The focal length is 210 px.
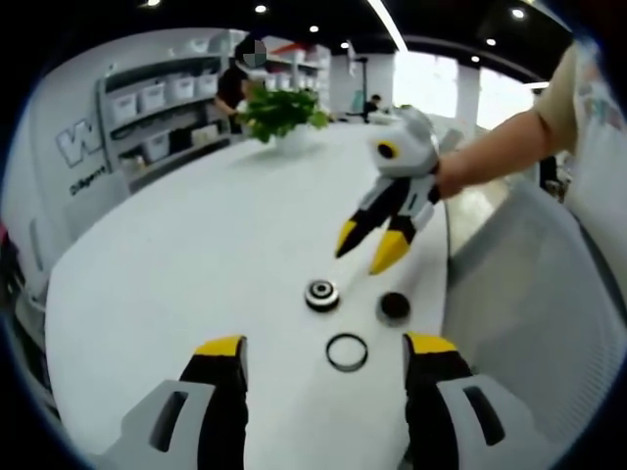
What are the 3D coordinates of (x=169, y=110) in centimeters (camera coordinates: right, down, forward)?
(-162.6, -141.3, 147.6)

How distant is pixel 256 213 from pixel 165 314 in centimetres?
28.0

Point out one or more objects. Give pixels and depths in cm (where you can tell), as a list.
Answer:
- ring (348, 351)
- potted plant (279, 112): 65.5 cm
- wheels (322, 295): 24.2 cm

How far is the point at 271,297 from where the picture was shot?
0.27 m

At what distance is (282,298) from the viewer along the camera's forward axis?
264 mm

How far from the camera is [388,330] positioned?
0.22 meters

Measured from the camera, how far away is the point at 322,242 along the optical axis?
0.35 m

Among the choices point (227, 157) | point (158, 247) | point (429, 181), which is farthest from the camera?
point (227, 157)

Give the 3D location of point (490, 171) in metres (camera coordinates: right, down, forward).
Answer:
(0.240, -0.097, 0.210)

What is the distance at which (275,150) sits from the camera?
2.910 feet

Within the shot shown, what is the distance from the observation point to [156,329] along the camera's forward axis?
210 mm

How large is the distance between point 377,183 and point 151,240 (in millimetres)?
502

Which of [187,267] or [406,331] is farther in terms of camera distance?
[187,267]

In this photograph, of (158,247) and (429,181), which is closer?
(429,181)

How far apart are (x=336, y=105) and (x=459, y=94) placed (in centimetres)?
298.0

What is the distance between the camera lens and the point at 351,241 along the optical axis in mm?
253

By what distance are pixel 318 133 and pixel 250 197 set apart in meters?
0.90

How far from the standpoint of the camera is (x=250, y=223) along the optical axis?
40.6 centimetres
